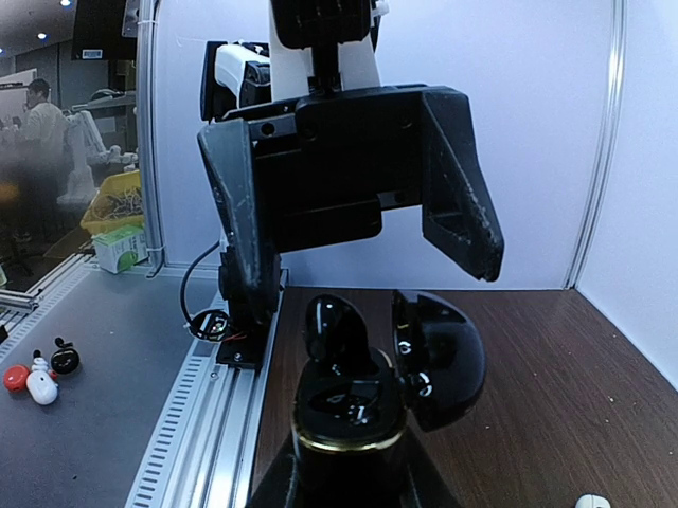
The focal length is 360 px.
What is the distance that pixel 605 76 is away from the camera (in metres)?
0.617

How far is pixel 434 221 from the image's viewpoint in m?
0.149

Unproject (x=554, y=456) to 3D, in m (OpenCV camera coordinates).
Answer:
(0.265, 0.259, 0.348)

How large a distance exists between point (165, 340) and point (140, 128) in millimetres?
424

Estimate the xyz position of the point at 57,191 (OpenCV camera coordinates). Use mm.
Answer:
(-1092, -232, 1055)

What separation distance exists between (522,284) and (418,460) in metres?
0.868

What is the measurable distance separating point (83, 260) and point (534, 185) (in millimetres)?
1090

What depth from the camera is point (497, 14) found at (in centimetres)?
56.9

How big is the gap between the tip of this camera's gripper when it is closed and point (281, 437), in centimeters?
34.0

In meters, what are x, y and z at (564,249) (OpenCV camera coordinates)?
(0.558, -0.006, 0.795)

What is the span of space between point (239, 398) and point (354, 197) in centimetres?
37.2

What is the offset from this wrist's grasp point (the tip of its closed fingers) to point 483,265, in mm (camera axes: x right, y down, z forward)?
(40, -51, 10)

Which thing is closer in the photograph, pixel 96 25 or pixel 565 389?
pixel 565 389

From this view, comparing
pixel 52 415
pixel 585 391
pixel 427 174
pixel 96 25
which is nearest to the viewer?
pixel 427 174

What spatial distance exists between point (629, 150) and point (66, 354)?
1.151 meters

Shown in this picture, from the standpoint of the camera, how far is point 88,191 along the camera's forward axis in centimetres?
105.8

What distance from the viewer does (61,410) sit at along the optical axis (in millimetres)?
345

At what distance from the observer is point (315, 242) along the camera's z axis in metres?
0.167

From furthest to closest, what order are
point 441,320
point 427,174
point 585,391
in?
point 585,391 → point 427,174 → point 441,320

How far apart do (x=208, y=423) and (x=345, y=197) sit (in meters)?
0.363

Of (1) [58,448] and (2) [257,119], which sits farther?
(1) [58,448]

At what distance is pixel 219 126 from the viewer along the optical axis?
12.5 centimetres

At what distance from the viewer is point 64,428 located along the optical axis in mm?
321

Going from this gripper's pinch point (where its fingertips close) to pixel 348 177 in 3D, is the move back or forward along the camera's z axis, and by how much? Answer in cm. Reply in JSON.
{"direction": "forward", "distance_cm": 6.6}

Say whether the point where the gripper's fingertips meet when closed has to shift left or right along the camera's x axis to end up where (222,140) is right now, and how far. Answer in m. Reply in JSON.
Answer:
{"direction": "left", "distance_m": 0.045}

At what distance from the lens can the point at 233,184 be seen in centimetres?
10.8

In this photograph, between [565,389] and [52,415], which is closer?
[52,415]
